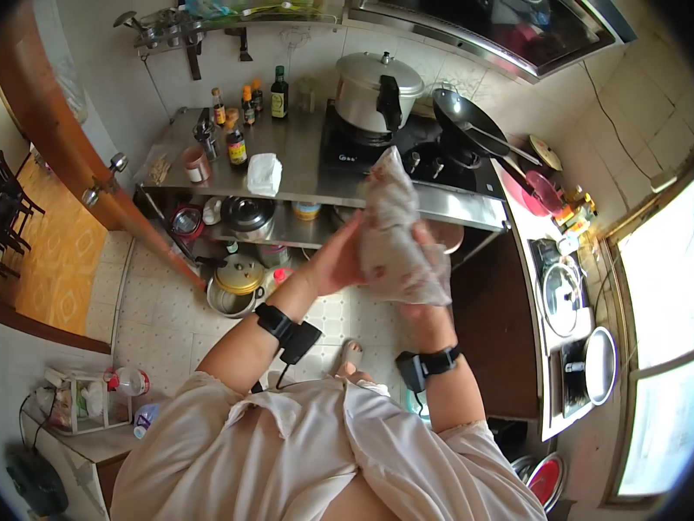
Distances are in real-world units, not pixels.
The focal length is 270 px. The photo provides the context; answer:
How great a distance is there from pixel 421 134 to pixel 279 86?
728mm

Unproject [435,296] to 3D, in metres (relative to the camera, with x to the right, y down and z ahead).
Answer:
(0.115, 0.046, 0.330)

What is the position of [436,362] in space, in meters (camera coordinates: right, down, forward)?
(0.141, 0.157, 0.376)

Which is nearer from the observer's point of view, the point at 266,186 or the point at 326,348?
the point at 266,186

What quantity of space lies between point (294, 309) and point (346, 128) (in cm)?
73.5

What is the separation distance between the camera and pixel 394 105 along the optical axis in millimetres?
591

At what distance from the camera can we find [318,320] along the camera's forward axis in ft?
4.631

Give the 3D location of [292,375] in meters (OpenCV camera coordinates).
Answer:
(-0.286, 0.618, 1.316)

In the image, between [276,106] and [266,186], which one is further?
[276,106]

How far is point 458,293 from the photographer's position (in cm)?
130.0

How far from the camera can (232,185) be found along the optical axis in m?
0.901

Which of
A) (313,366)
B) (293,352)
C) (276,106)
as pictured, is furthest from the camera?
(313,366)

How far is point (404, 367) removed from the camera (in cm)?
38.7

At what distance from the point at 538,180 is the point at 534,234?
33.1 cm

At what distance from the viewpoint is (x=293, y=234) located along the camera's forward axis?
48.82 inches

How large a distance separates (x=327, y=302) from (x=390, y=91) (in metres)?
1.162

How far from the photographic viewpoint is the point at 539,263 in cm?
90.4

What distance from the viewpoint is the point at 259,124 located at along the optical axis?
1.025m

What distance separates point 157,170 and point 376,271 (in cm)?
87.6

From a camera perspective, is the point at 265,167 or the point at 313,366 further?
the point at 313,366

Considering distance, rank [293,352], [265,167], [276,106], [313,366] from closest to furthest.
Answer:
[293,352]
[265,167]
[276,106]
[313,366]

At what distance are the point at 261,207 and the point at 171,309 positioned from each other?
879 millimetres

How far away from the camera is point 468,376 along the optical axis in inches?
14.31
